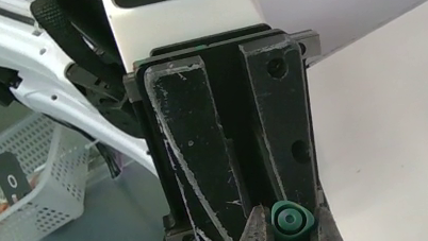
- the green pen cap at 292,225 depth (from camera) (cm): 12.2
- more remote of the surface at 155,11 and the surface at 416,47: surface at 416,47
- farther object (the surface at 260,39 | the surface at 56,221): surface at 56,221
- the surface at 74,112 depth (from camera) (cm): 47.3
